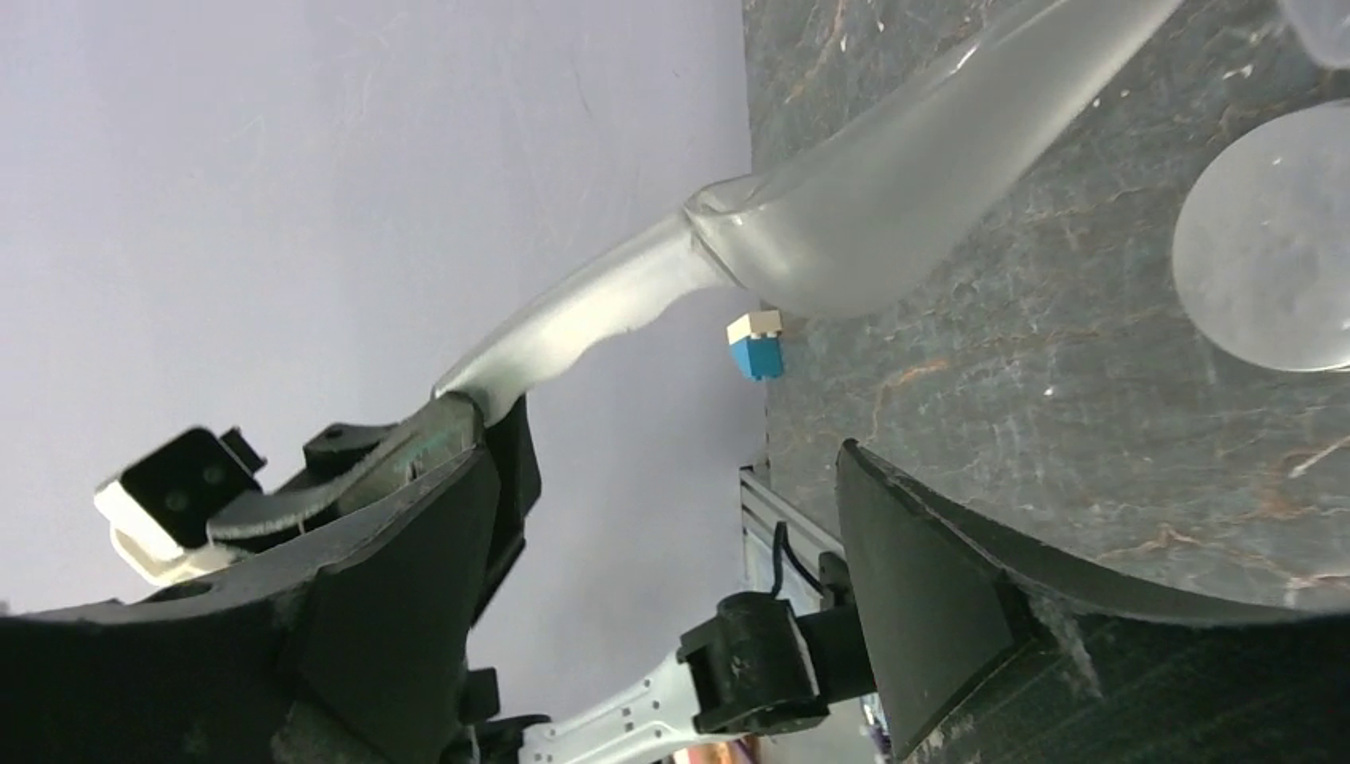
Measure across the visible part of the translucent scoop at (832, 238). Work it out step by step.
Physical size ≈ 3.9 cm
Edges: (788, 163), (873, 309)
Size in pixels = √((873 − 788)² + (309 − 163)²) = 169 px
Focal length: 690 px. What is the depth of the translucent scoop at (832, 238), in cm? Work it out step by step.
Distance = focal length × physical size / size in pixels = 690 × 3.9 / 169 = 15.9 cm
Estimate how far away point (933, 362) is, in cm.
42.4
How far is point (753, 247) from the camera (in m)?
0.16
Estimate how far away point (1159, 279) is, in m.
0.27
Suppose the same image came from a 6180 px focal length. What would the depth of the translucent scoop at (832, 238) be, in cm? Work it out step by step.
Distance = focal length × physical size / size in pixels = 6180 × 3.9 / 169 = 142.6 cm
